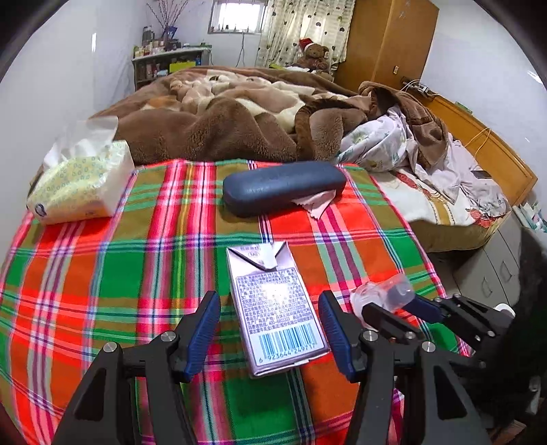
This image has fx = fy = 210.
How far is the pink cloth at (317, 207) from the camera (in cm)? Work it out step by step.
Real span ≈ 2.4 cm
Edge pixels: (314, 195), (320, 217)
Apparent span = √((320 - 314)² + (217 - 195)²) = 23 px
Depth = focal length · real span / apparent span = 210 · 2.4 / 23 = 21.9 cm
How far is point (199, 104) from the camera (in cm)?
38.7
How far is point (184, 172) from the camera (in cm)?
22.8
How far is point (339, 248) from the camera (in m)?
0.197
